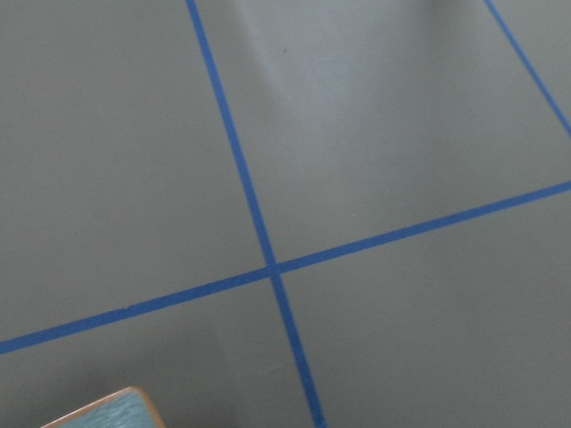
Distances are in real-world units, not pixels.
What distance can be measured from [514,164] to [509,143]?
33 mm

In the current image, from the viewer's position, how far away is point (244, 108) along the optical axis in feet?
1.633

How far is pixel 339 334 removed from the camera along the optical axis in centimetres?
41.1

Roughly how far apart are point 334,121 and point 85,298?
13.32 inches

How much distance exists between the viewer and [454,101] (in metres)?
0.574

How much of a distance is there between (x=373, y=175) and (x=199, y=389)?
0.981 feet

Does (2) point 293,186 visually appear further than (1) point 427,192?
No

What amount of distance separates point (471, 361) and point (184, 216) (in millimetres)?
330

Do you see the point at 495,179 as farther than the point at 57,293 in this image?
Yes

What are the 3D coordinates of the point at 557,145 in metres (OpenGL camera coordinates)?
(0.381, 0.096, -0.583)

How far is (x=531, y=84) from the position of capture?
0.622 meters

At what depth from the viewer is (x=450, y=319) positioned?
1.447ft

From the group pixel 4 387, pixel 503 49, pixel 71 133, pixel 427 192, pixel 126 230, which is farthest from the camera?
pixel 503 49

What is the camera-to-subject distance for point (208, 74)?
507mm

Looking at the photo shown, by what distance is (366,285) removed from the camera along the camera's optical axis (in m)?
0.437

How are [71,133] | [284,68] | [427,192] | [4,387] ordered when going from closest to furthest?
[4,387], [71,133], [427,192], [284,68]

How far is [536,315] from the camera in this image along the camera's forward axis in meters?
0.464

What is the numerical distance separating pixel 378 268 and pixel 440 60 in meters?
0.342

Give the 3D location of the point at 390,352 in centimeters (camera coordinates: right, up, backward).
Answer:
(10.5, -13.7, -41.5)

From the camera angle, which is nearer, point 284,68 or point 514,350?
point 514,350

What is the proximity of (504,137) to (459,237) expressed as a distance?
0.180 m

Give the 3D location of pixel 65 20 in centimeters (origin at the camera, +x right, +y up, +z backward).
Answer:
(-26.2, 23.1, -49.5)

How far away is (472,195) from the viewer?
1.679 feet
